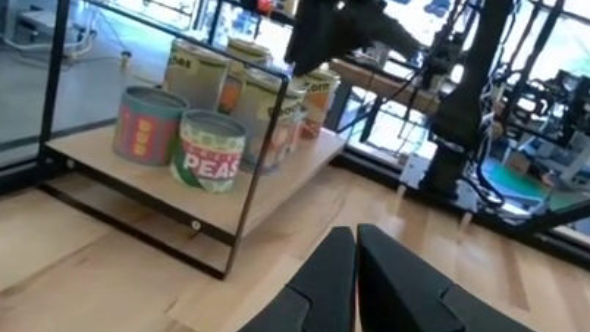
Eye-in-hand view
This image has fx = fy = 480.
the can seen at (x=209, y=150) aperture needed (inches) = 2.2
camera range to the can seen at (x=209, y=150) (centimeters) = 42.6
